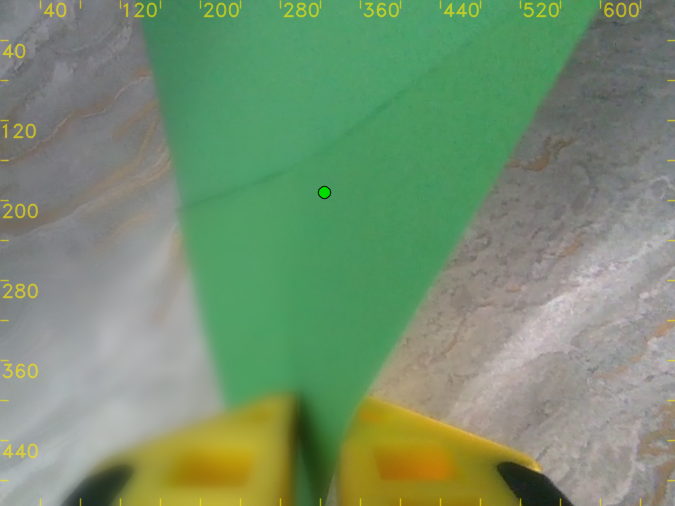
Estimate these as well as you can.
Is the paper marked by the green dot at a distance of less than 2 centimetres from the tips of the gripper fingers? no
